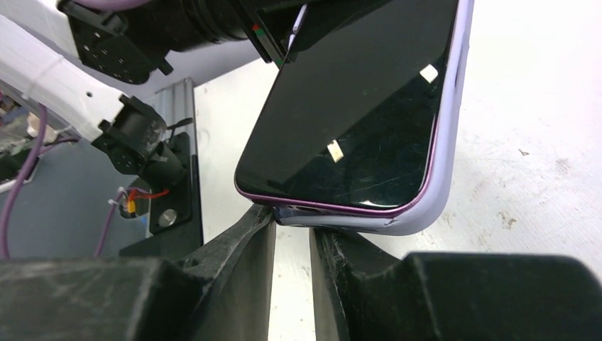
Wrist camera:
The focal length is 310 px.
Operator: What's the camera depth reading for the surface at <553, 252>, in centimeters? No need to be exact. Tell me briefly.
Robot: I'd say 29 cm.
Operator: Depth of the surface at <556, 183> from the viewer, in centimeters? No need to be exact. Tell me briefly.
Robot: 33 cm or so.
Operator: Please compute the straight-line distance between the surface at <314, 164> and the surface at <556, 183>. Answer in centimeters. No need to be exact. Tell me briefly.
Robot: ~36 cm
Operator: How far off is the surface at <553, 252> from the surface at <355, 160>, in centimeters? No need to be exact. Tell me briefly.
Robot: The distance is about 32 cm.
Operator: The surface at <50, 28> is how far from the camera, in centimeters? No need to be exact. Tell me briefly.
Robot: 25 cm from the camera.
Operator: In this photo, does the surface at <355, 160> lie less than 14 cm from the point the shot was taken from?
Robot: yes
